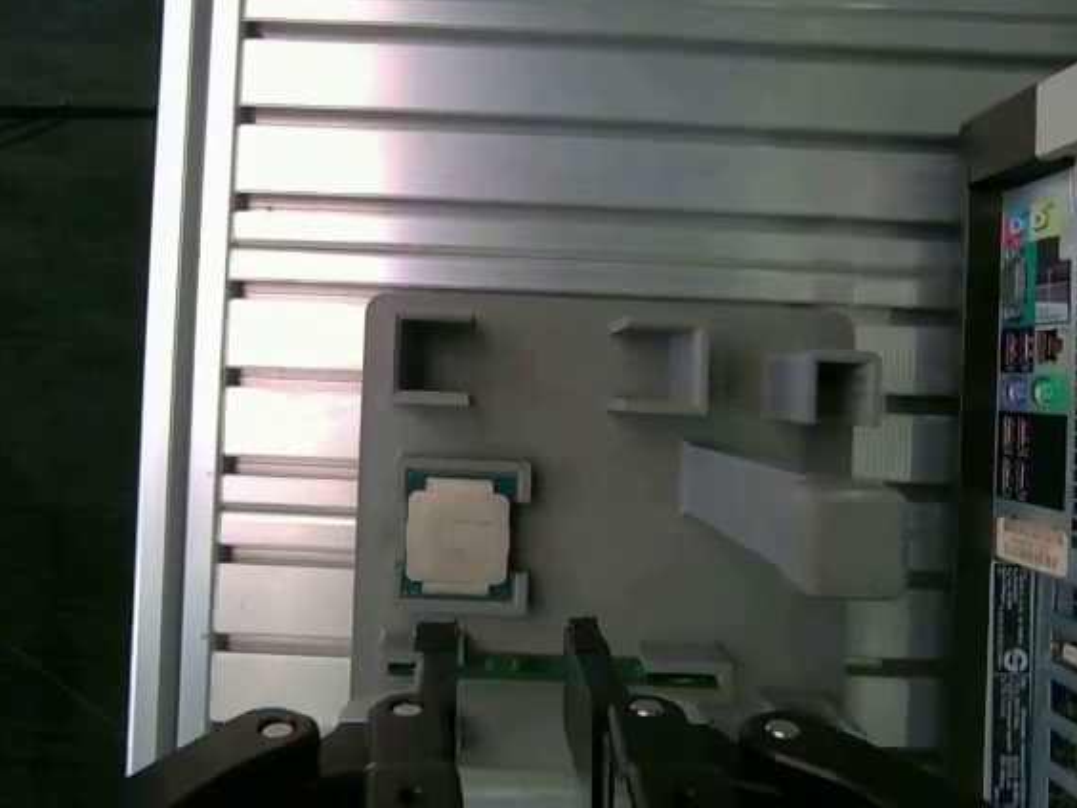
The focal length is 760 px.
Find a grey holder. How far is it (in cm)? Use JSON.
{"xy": [827, 531], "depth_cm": 19.3}
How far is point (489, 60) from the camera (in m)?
0.344
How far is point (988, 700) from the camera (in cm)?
32.1
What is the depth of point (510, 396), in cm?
33.3
